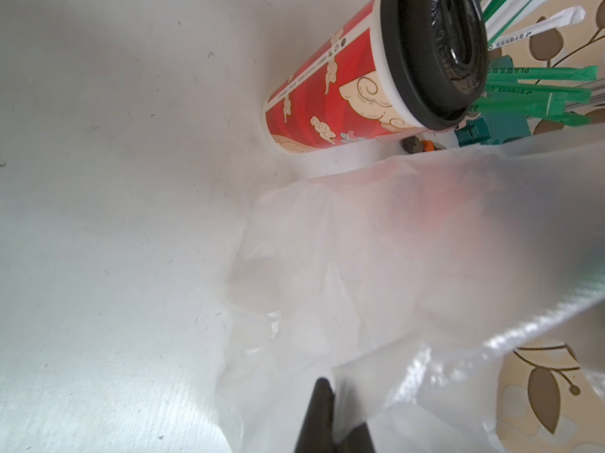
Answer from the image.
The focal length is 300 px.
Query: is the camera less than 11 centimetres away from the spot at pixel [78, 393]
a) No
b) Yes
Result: a
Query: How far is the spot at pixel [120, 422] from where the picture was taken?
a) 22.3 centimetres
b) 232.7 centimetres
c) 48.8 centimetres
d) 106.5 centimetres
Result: a
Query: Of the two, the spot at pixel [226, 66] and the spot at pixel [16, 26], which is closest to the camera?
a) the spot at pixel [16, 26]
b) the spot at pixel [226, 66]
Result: a
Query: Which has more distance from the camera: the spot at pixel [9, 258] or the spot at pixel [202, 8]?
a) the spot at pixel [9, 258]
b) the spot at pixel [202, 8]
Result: b
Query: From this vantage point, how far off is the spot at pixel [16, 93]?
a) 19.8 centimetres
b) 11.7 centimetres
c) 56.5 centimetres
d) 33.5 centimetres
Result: a
